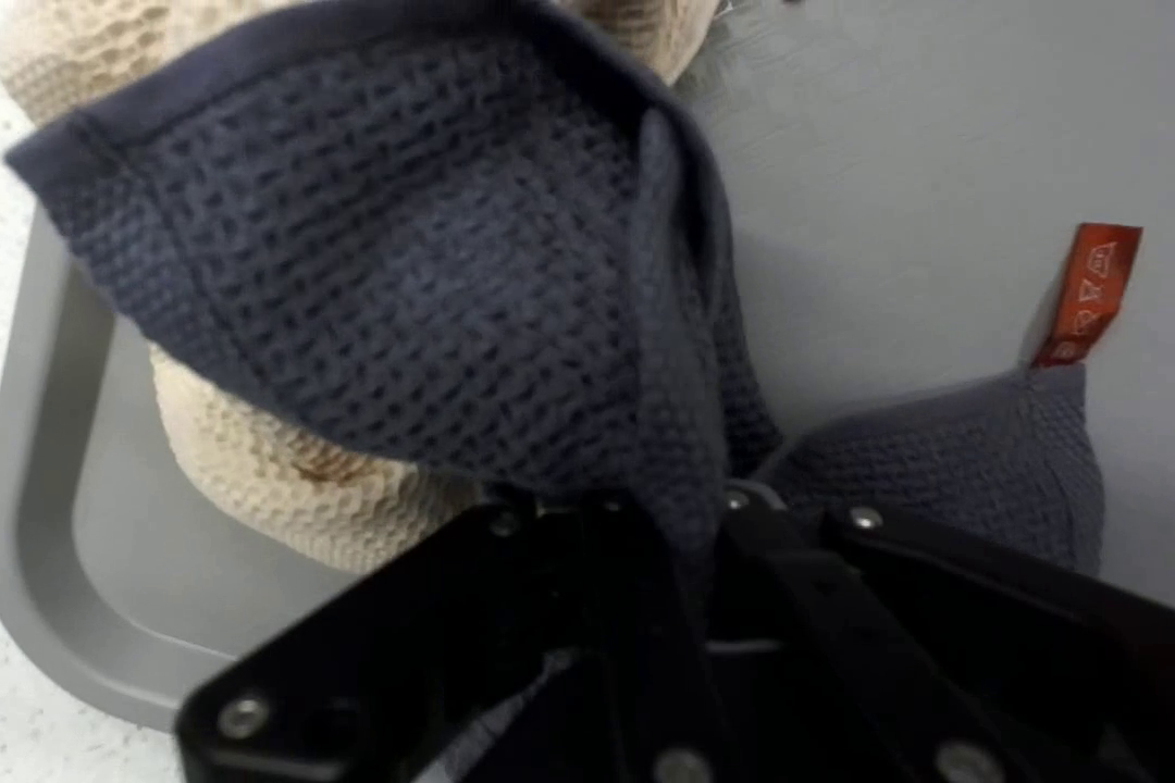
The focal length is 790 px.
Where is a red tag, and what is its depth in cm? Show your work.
Pixel: (1089, 287)
Edge pixels: (1066, 365), (1112, 224)
Apparent span = √((1112 − 1066)² + (365 − 224)²) = 148 px
True span ≈ 3.9 cm
Distance from the camera = focal length × true span ÷ apparent span = 790 × 3.9 ÷ 148 = 20.8 cm
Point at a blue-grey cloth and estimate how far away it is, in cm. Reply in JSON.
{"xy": [435, 260], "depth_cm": 12.5}
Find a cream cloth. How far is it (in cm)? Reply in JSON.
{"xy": [272, 468], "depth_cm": 18.7}
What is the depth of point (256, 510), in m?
0.20
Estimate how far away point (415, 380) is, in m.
0.12
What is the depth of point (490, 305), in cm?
12.4
